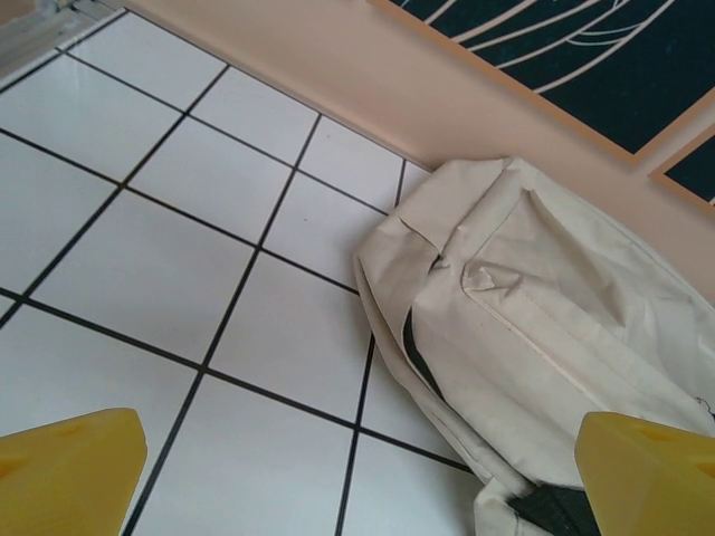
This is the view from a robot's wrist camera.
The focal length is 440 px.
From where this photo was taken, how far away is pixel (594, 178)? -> 49.0 cm
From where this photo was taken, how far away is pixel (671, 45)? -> 39.0 cm
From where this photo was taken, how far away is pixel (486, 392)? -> 24.3 cm
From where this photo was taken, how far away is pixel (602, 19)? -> 38.5 cm
